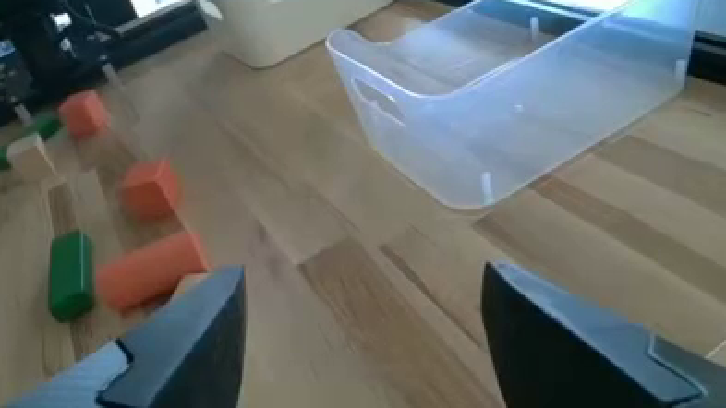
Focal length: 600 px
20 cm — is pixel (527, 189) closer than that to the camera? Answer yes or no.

No

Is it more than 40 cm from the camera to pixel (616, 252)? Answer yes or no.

No

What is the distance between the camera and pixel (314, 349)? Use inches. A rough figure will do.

12 in

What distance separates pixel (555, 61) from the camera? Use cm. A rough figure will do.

32 cm

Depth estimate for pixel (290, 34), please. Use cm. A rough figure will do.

58 cm

